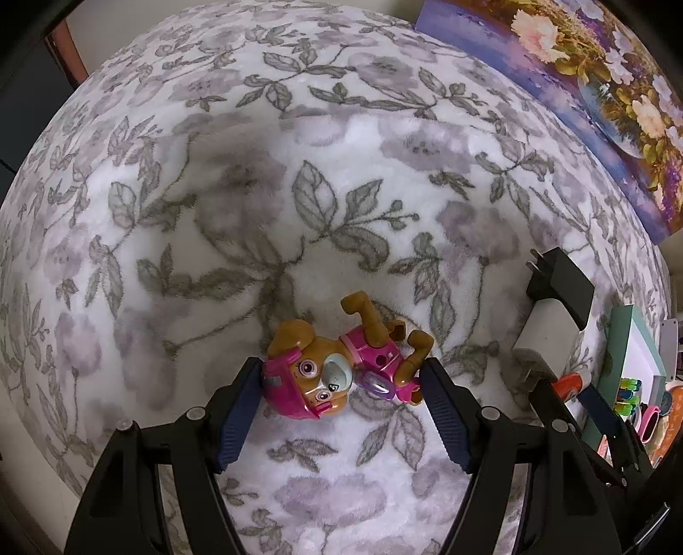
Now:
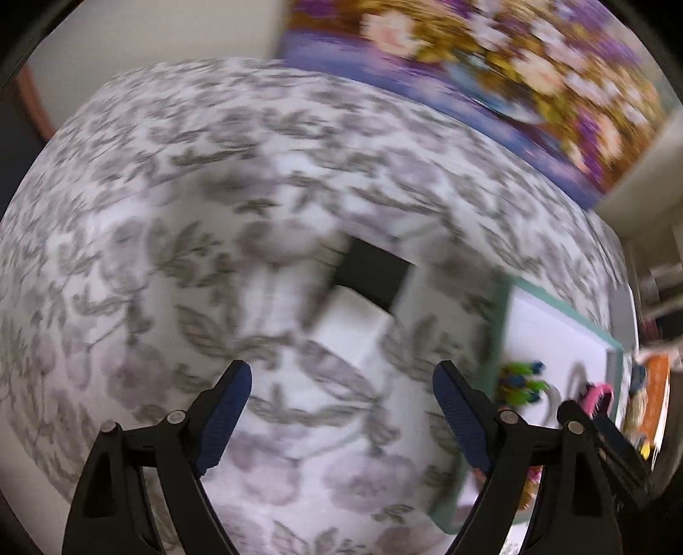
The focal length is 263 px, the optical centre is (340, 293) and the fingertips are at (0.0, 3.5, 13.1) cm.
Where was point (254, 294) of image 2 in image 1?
[465, 293]
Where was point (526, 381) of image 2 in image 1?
[632, 396]
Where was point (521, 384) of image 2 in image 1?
[629, 397]
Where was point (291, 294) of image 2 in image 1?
[498, 297]
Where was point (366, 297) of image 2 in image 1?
[570, 313]
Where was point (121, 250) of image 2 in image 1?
[241, 198]
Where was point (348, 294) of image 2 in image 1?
[561, 309]
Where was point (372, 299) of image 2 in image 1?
[573, 315]
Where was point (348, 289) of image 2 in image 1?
[560, 303]
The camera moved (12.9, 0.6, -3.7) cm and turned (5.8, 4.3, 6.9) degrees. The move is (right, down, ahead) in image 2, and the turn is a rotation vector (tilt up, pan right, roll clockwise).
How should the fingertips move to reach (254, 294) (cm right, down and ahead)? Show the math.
Match in image 1: (465, 293)
Lens distortion: small
Without the rotation = (465, 293) rotated by (-5.8, -4.3, -6.9) degrees = (443, 306)
Disparity in x = 443 - 254 = 189 px
Pixels from centre = 443 - 340 = 103 px
Depth = (focal length * move right - pixels from centre * move ahead) / disparity = (263 * 12.9 - 103 * (-3.7)) / 189 = (3392.7 - (-381.1)) / 189 = 3773.8 / 189 = 20.0 cm
Right of the camera ≈ -6.8 cm
Down from the camera ≈ 0.1 cm
From the fingertips = (right, down, depth) - fingertips = (-6.8, 0.1, 20.0) - (0.0, 3.5, 13.1) = (-6.8, -3.4, 6.9) cm
Would the fingertips close on that exact spot? no
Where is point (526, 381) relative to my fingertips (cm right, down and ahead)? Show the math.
Match in image 1: (632, 396)
Lens distortion: too large to triangulate
Depth ≈ 16.0 cm
Right of the camera ≈ 14.7 cm
Down from the camera ≈ 7.0 cm
From the fingertips = (right, down, depth) - fingertips = (14.7, 7.0, 16.0) - (0.0, 3.5, 13.1) = (14.7, 3.5, 2.9) cm
Would the fingertips close on that exact spot? no
